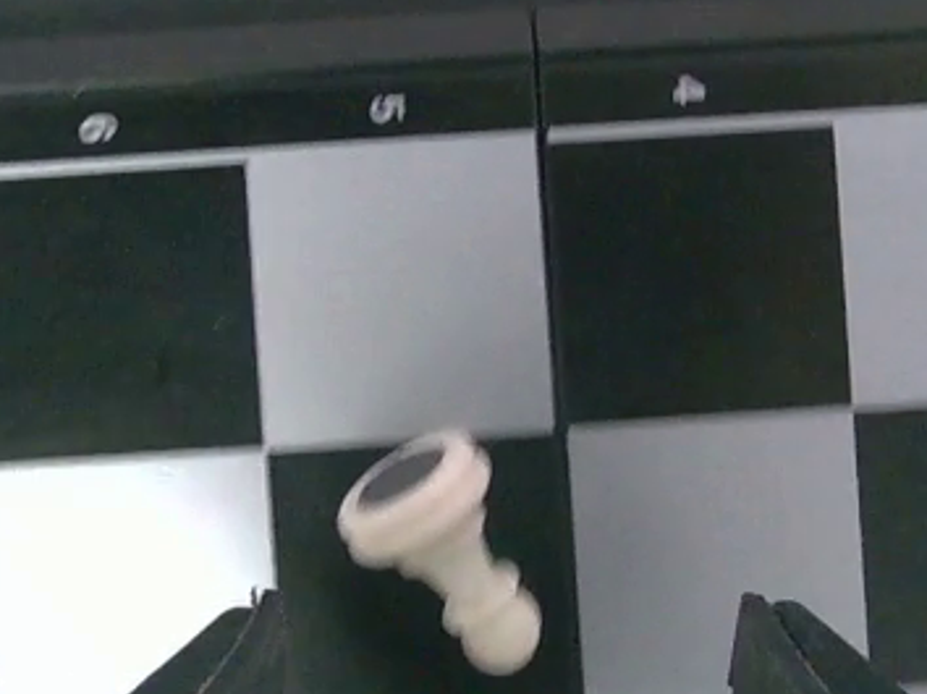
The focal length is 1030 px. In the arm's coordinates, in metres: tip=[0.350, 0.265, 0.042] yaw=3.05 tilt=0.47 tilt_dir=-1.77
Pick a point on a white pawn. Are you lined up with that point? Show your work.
White pawn: at (415, 519)
Spot straight below the gripper: (505, 624)
Offset right in the image ≈ -0.009 m
Offset up in the image ≈ 0.011 m
Image right, in the arm's axes = (cos(yaw), sin(yaw)) = (cos(3.05), sin(3.05)) = (-0.996, 0.091)
Image up, in the arm's axes = (-sin(yaw), cos(yaw)) = (-0.091, -0.996)
Move = offset right × image right + offset up × image up = -0.009 × (-0.996, 0.091) + 0.011 × (-0.091, -0.996) = (0.008, -0.012) m
New position = tip + move = (0.350, 0.265) + (0.008, -0.012) = (0.358, 0.253) m
Distance to move = √(0.008² + (-0.012)²) = 0.014 m
Lined up (within 0.02 m)? 0.014 < 0.02, so yes
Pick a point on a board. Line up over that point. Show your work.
Board: at (826, 326)
Spot straight below the gripper: (505, 624)
Offset right in the image ≈ 0.036 m
Offset up in the image ≈ 0.030 m
Image right, in the arm's axes = (cos(yaw), sin(yaw)) = (cos(3.05), sin(3.05)) = (-0.996, 0.091)
Image up, in the arm's axes = (-sin(yaw), cos(yaw)) = (-0.091, -0.996)
Move = offset right × image right + offset up × image up = 0.036 × (-0.996, 0.091) + 0.030 × (-0.091, -0.996) = (-0.039, -0.027) m
New position = tip + move = (0.350, 0.265) + (-0.039, -0.027) = (0.311, 0.238) m
Distance to move = √((-0.039)² + (-0.027)²) = 0.047 m
Already lined up (within 0.02 m)? 0.047 ≥ 0.02, so no
